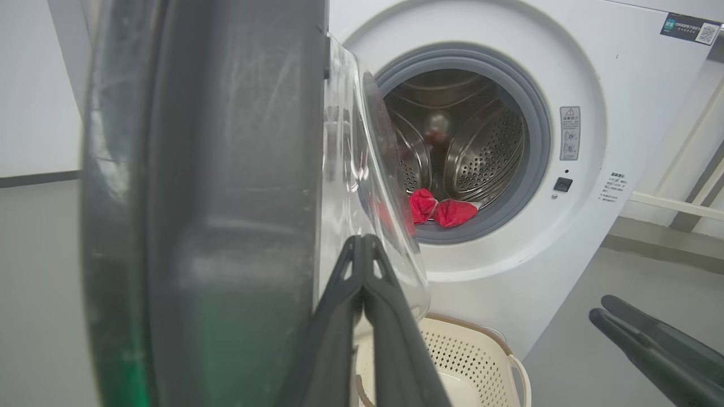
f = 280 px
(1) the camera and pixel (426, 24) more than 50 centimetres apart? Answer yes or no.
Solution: No.
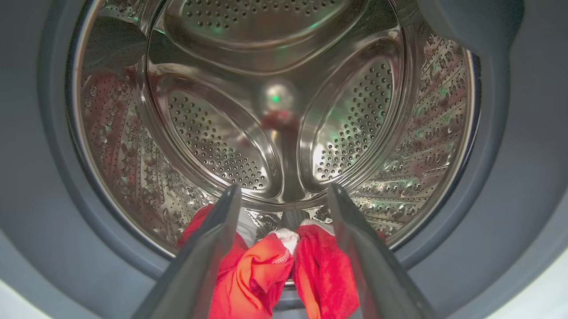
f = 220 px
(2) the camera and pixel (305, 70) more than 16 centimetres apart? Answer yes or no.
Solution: Yes.
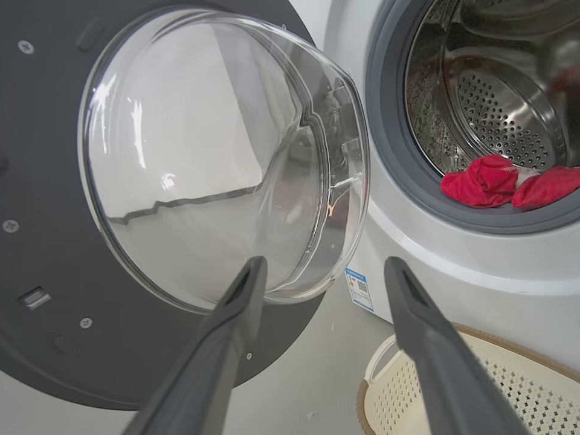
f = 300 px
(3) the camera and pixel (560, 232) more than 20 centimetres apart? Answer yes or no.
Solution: Yes.
